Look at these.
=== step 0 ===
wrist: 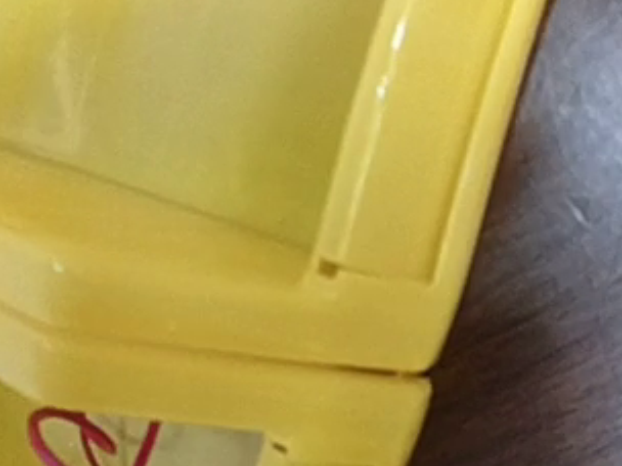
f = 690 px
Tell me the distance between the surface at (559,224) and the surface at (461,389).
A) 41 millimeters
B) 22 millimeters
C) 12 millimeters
A
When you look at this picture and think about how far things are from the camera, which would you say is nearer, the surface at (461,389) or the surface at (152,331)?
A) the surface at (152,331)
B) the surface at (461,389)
A
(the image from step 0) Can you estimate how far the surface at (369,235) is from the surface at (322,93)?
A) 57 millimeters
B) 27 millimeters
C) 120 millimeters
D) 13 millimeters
A
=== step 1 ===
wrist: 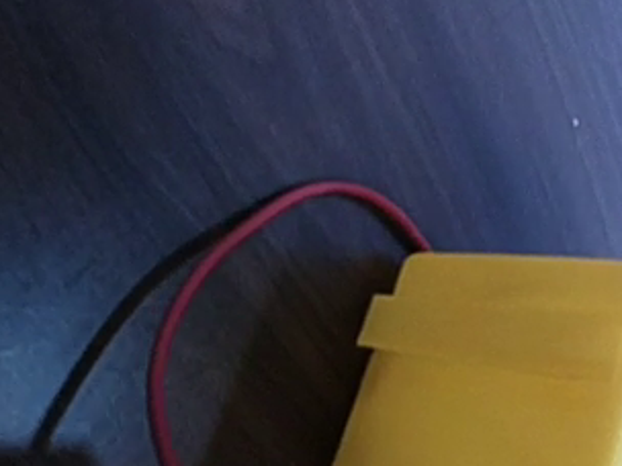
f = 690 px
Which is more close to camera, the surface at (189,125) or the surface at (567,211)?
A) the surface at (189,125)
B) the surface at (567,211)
A
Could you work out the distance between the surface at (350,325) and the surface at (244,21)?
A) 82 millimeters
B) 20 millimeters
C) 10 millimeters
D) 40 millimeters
A
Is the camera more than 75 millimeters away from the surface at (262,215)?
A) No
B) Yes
B
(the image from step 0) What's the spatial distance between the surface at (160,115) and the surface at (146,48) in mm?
19 millimeters
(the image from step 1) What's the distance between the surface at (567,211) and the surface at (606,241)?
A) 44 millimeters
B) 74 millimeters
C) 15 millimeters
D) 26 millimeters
A
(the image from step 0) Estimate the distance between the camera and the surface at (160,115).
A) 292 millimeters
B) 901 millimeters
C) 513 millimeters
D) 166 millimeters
D
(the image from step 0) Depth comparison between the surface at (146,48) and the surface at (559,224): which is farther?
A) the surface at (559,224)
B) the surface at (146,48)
B
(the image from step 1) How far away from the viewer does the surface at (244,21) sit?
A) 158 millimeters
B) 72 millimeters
A
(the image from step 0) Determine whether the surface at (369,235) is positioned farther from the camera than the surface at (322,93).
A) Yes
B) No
B
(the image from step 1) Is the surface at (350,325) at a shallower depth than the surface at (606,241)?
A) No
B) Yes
B
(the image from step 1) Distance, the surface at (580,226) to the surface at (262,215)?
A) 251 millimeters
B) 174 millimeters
B
